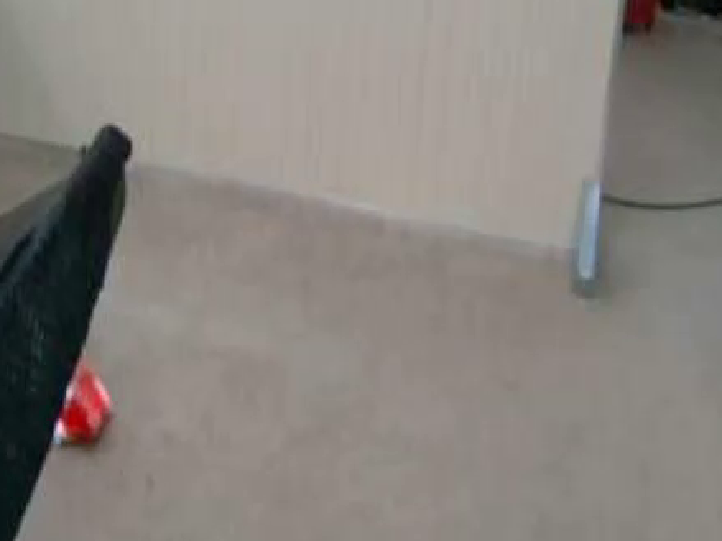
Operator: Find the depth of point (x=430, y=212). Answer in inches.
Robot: 56.0 inches.
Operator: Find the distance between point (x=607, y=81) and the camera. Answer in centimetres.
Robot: 130.0 centimetres.
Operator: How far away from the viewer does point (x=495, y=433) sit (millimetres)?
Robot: 955 millimetres.
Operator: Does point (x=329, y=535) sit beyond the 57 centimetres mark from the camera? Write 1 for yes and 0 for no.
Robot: 1
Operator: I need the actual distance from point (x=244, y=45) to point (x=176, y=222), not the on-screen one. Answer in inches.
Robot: 10.5 inches.
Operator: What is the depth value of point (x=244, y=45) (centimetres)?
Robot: 140.6 centimetres.
